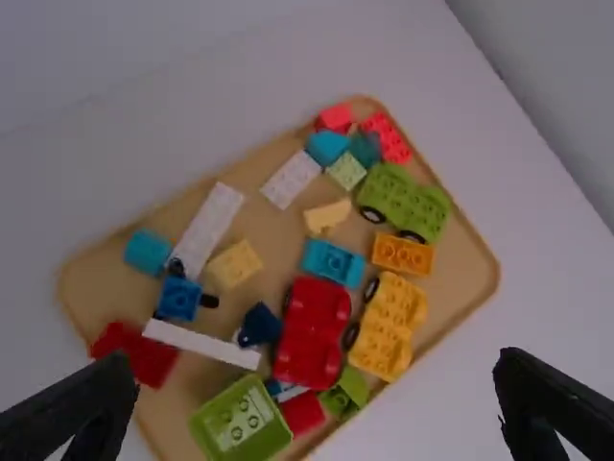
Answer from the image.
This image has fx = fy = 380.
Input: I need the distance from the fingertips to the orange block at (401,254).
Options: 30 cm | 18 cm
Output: 30 cm
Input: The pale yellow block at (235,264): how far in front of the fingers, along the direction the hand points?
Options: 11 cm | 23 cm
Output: 23 cm
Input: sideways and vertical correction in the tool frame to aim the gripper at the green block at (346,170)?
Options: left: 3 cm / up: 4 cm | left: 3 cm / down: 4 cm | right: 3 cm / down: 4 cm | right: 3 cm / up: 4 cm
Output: right: 3 cm / down: 4 cm
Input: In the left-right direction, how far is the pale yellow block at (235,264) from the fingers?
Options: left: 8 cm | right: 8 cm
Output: left: 8 cm
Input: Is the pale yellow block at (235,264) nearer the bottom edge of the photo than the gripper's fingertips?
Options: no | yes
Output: no
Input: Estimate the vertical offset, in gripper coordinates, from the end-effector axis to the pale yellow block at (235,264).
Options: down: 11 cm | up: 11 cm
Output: down: 11 cm
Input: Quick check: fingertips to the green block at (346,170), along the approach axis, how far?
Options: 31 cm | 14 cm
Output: 31 cm
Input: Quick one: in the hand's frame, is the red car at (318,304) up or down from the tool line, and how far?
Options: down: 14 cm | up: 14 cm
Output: down: 14 cm
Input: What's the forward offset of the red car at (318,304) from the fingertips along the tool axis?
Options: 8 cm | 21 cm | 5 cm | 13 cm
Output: 21 cm
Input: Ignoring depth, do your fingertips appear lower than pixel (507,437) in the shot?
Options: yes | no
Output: no
